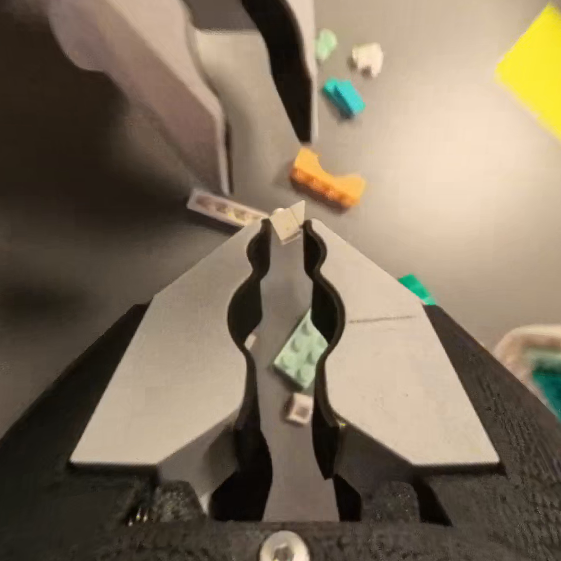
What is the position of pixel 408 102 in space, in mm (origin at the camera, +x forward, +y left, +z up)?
(215, -66, 93)

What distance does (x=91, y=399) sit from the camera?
76 mm

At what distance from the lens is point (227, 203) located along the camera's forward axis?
172 millimetres

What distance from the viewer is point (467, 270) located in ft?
0.654

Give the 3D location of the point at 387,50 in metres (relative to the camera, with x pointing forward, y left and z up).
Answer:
(0.220, -0.057, 0.123)

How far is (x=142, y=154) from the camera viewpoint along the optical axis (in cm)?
17.2

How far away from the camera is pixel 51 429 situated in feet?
0.234

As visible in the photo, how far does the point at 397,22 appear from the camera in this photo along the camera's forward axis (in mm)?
227

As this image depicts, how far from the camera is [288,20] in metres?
0.128

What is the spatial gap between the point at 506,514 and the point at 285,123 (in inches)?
6.79

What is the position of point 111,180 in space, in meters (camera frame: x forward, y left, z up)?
(0.166, 0.066, 0.040)

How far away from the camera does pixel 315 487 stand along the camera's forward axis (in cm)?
15.8

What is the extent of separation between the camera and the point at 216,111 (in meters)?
0.114
